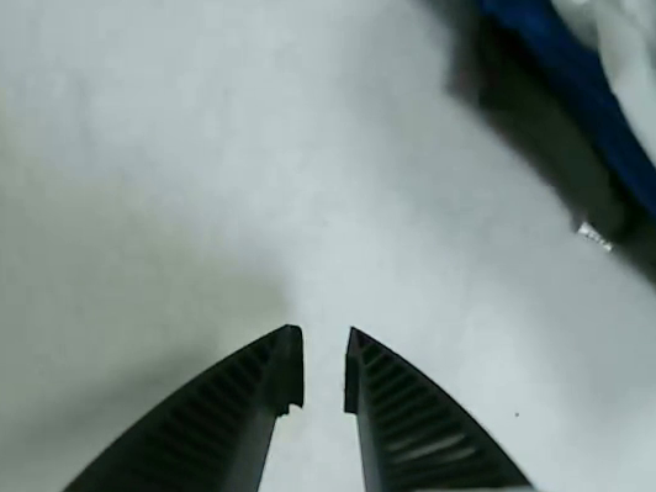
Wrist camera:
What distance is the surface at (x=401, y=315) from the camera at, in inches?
That's 5.9 inches.
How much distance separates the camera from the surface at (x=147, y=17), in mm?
That's 131 millimetres.
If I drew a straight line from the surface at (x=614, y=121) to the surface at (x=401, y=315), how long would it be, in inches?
approx 2.8 inches
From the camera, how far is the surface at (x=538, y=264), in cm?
Estimated at 16.8 centimetres.
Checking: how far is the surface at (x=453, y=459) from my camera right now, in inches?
Around 3.5 inches.
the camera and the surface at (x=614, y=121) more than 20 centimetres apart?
no
